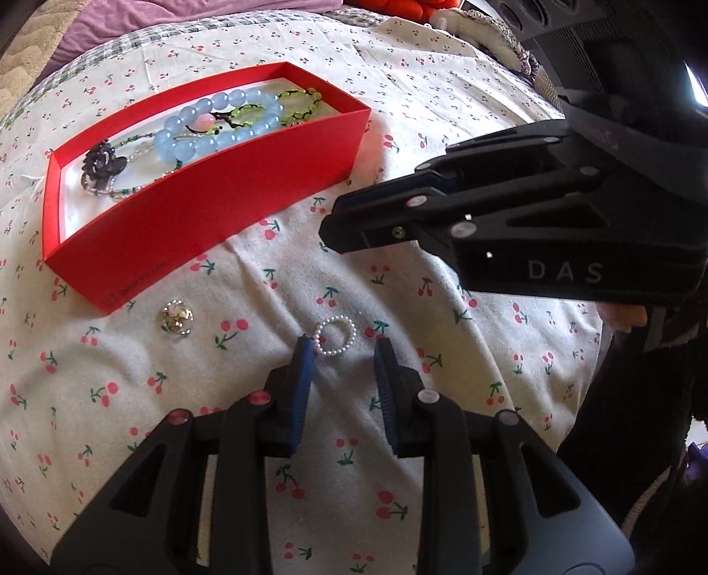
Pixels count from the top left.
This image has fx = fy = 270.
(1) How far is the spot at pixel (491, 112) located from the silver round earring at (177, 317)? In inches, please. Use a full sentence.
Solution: The spot at pixel (491, 112) and the silver round earring at (177, 317) sit about 18.4in from each other.
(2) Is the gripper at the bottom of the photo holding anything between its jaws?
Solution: No, its jaws are open and it isn't holding anything.
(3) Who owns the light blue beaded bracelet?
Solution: The photo can't tell us who owns the bracelet.
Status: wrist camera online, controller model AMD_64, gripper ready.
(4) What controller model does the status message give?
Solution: AMD_64
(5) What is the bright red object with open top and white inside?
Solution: It is a box with beaded jewelry in it.
